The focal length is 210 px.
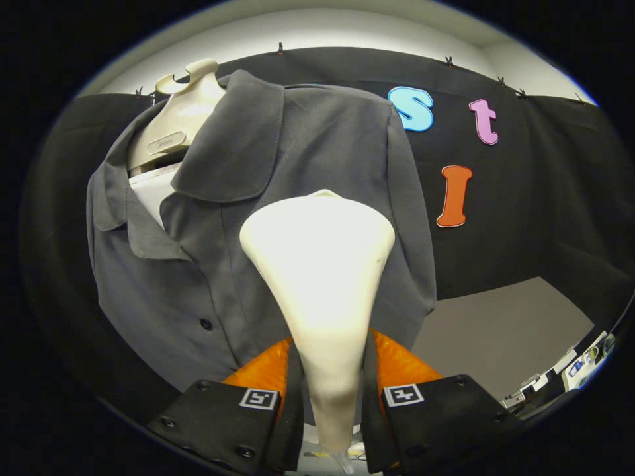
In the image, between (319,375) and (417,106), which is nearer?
(319,375)

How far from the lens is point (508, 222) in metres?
0.800

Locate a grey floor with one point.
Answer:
(499,330)

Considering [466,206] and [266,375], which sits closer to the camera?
[266,375]

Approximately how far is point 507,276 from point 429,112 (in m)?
1.142

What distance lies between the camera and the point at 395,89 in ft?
2.053

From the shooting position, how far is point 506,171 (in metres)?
0.710

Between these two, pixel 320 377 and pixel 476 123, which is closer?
pixel 320 377

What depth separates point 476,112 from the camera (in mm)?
614

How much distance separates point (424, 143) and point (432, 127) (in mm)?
106

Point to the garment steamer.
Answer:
[320, 277]

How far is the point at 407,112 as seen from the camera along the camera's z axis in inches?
26.28

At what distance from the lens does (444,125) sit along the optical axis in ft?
2.218

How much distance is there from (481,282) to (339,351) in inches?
48.57

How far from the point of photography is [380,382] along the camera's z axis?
0.074 metres

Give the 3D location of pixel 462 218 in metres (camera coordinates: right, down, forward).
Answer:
(0.675, -0.110, 0.831)

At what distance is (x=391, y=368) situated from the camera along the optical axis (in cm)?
8.5

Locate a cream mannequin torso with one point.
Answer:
[181,119]

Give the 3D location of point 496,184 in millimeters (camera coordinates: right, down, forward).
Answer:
(888, -321, 747)

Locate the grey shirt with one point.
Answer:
(300, 152)

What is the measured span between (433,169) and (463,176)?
171 mm
